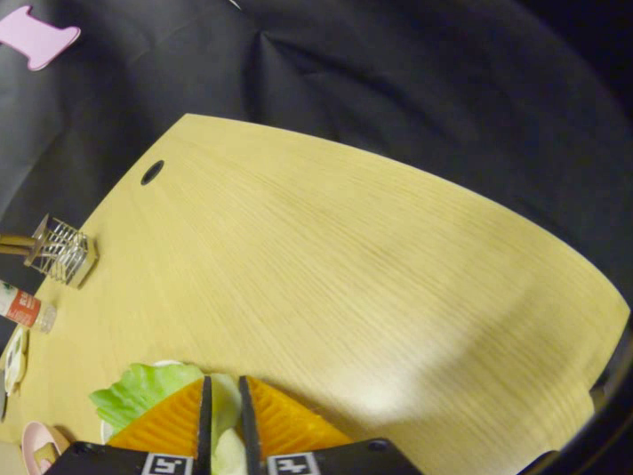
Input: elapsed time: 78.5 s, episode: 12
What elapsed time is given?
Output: The elapsed time is 78.5 s.
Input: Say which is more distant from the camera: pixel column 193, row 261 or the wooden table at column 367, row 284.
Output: pixel column 193, row 261
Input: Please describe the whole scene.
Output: A pale wooden tabletop fills much of the view, tilted at an angle, with dark fabric behind it. Two orange gripper fingers reach in from the bottom edge, near some leafy green lettuce. More items sit along the left side, including a wire holder and a container with a red label.
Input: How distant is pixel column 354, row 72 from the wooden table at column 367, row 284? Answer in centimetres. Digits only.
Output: 66.9
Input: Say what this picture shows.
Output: A gripper with orange fingers is held over lettuce at the edge of a light wooden table, with a few other items nearby and dark cloth in the background.
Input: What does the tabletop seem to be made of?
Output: Wood or a wood-look laminate
